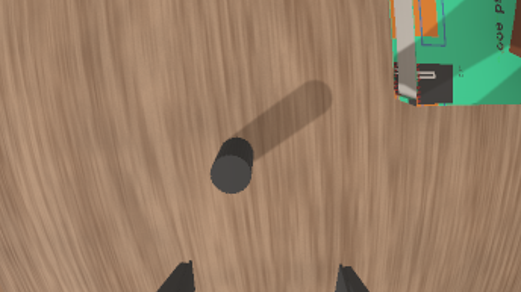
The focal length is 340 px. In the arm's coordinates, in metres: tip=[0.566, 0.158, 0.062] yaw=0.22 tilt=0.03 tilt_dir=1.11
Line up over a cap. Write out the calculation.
Cap: pixel (232, 165)
Spot straight below the gripper: (265, 193)
Error right in the picture ≈ -0.014 m
Error up in the picture ≈ 0.025 m
Picture right, in the arm's axes = (cos(yaw), sin(yaw)) = (cos(0.22), sin(0.22)) = (0.976, 0.218)
Picture up, in the arm's axes = (-sin(yaw), cos(yaw)) = (-0.218, 0.976)
Move = error right × picture right + error up × picture up = -0.014 × (0.976, 0.218) + 0.025 × (-0.218, 0.976) = (-0.019, 0.021) m
New position = tip + move = (0.566, 0.158) + (-0.019, 0.021) = (0.547, 0.179) m
Distance to move = √((-0.019)² + 0.021²) = 0.028 m
Lined up already (within 0.02 m)? 0.028 ≥ 0.02, so no
